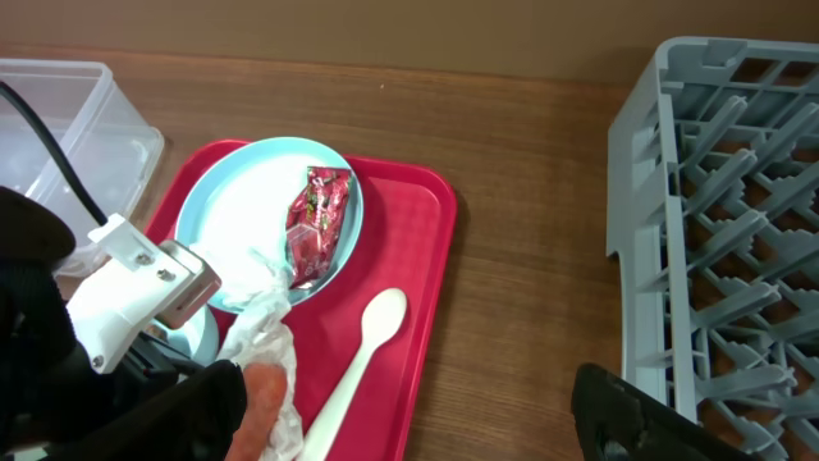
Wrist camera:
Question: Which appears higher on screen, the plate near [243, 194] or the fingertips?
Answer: The plate near [243, 194]

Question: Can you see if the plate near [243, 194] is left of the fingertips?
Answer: Yes

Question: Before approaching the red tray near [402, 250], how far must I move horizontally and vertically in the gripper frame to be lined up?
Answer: Left 4 mm / down 107 mm

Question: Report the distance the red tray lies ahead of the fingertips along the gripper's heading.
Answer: 271 mm

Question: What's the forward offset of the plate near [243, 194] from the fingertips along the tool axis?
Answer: 334 mm

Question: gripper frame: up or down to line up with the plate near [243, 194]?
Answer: Down

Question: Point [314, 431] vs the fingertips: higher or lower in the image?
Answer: Lower

